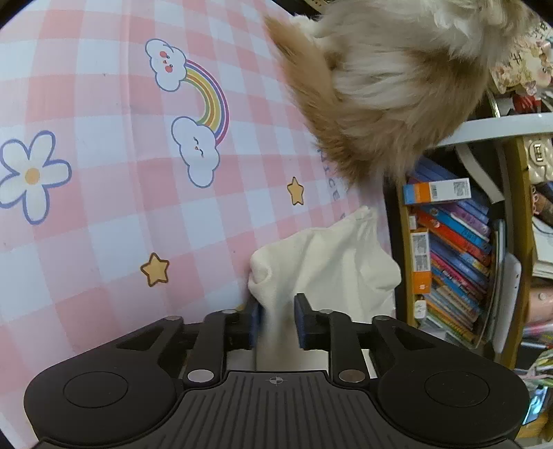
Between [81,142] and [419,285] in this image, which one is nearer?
[81,142]

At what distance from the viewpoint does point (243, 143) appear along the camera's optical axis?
16.7 centimetres

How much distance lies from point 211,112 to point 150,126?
0.05 m

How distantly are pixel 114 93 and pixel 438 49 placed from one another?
11.00 inches

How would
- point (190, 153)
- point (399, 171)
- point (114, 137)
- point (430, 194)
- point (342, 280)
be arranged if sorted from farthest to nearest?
point (430, 194) > point (399, 171) > point (342, 280) > point (190, 153) > point (114, 137)

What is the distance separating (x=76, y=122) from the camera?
0.08 metres

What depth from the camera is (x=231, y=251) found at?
151mm

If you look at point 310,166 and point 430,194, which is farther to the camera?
point 430,194

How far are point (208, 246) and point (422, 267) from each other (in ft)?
1.62

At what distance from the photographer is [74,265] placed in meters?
0.08

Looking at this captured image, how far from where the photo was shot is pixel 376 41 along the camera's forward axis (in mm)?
193

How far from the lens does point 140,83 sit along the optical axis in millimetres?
105

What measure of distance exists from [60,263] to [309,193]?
0.660ft

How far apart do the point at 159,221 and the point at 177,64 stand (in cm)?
10.0

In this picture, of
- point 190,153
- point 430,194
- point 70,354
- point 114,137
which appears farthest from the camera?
point 430,194

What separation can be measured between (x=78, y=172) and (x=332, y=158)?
25.4 cm

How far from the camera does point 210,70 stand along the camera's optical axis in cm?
14.6

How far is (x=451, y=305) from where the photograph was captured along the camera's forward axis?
1.673 ft

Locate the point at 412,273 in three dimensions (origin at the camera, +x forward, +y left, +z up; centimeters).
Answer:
(49.6, -29.0, -7.6)

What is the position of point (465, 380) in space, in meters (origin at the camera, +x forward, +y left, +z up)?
(0.046, -0.049, -0.037)

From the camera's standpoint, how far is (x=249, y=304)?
151 mm

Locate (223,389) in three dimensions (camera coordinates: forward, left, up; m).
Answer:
(0.053, 0.013, -0.036)

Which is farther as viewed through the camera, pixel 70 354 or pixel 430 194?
pixel 430 194
